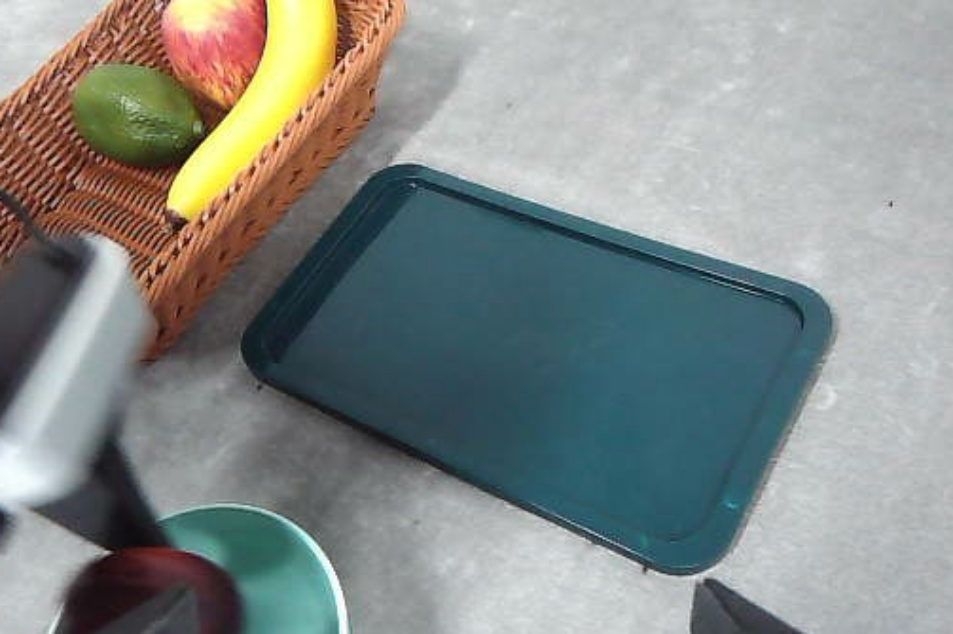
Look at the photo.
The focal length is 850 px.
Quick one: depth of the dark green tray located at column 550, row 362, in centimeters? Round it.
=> 42 cm.
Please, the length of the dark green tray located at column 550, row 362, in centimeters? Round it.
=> 27 cm.
